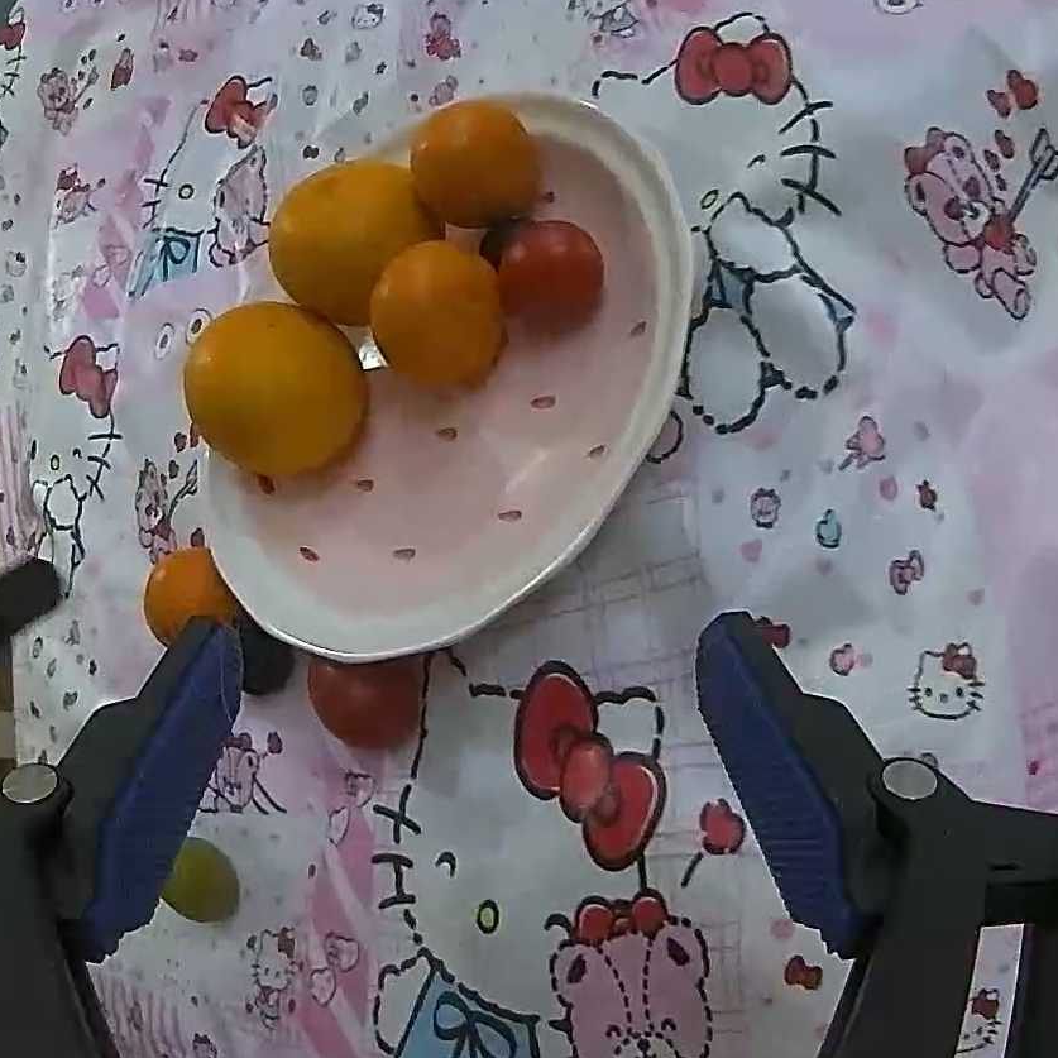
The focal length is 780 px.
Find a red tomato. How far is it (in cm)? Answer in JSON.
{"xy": [551, 266], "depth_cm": 22.3}
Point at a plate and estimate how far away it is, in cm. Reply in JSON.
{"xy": [460, 499], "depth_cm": 24.3}
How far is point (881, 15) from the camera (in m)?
0.19
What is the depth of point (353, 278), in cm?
25.1
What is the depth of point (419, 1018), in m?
0.18
